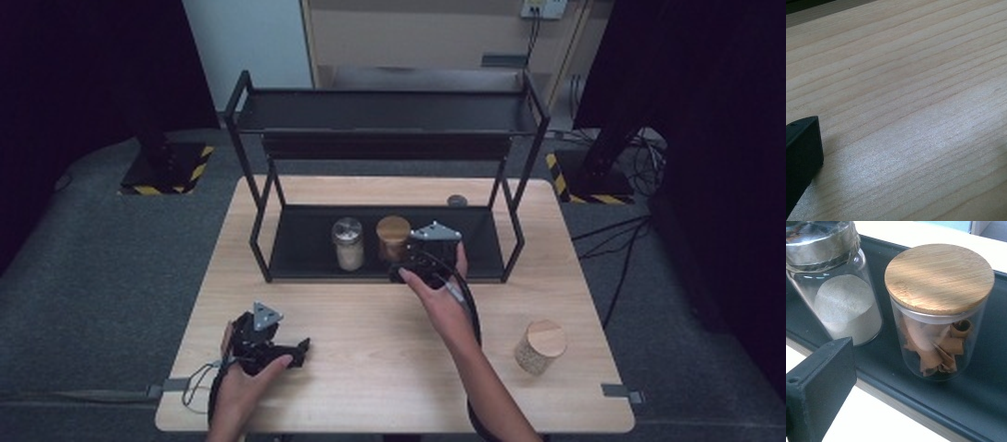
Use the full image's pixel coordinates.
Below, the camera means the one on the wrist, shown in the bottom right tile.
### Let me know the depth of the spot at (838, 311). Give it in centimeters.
About 17.1 cm.

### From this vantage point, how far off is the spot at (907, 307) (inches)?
About 4.4 in.

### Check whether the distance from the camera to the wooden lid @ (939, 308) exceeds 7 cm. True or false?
True.

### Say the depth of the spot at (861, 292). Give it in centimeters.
About 16.7 cm.

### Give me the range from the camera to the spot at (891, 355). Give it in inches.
About 7.6 in.

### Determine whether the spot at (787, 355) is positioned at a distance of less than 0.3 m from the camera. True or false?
True.

